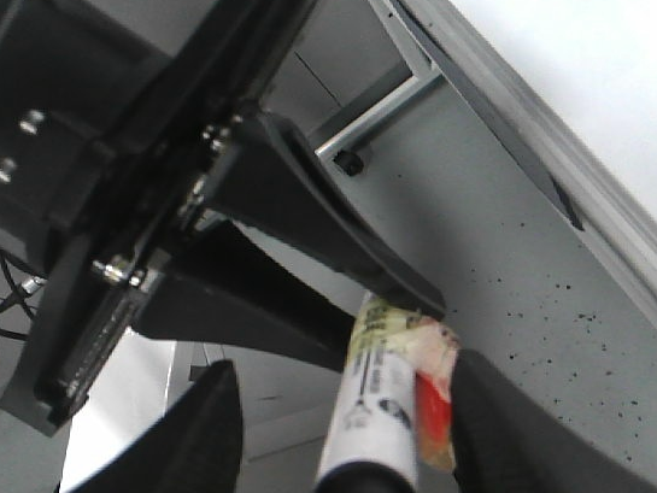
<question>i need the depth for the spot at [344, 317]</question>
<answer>7.4 in.</answer>
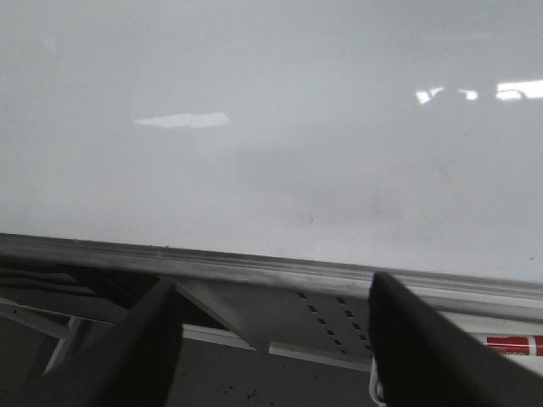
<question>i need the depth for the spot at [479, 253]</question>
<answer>7.8 in.</answer>
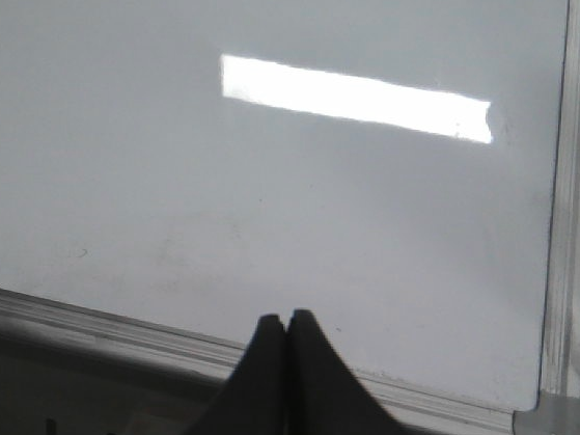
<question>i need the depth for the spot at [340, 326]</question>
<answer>9.5 in.</answer>
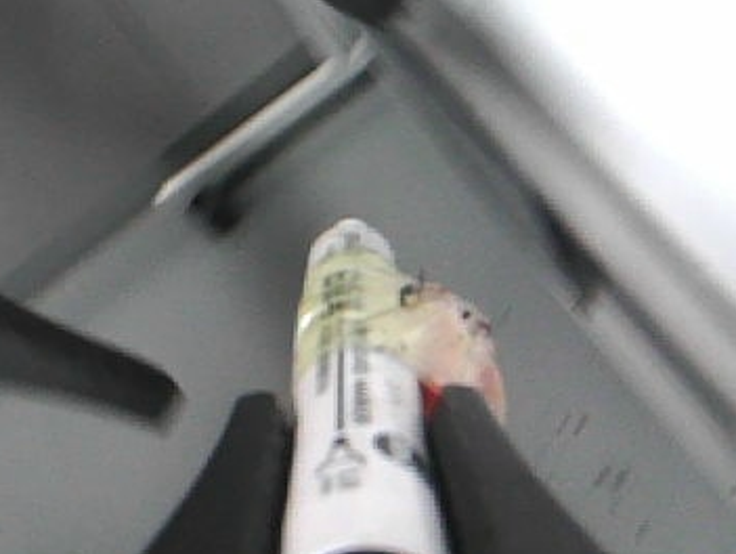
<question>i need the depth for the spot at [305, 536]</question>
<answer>3.5 in.</answer>
